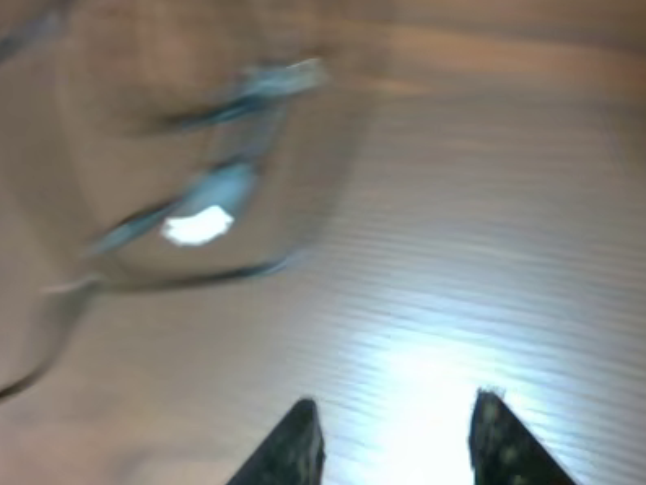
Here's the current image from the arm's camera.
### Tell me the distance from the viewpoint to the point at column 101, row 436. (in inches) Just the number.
12.6

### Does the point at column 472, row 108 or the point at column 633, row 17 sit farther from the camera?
point at column 472, row 108

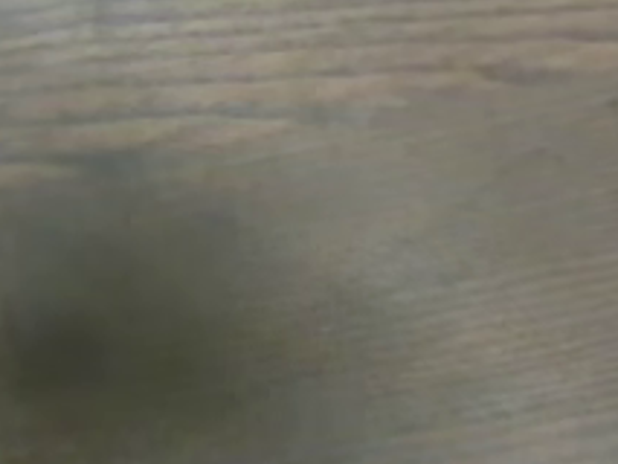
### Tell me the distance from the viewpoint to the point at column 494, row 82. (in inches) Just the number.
15.2

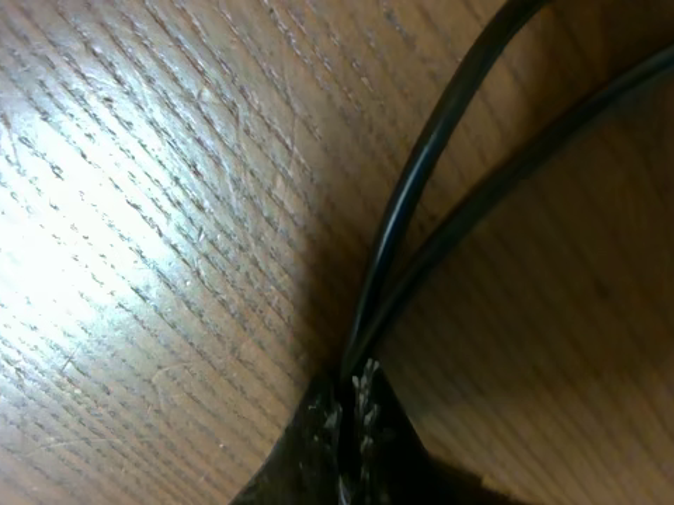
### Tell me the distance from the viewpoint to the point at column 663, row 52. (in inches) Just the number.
2.6

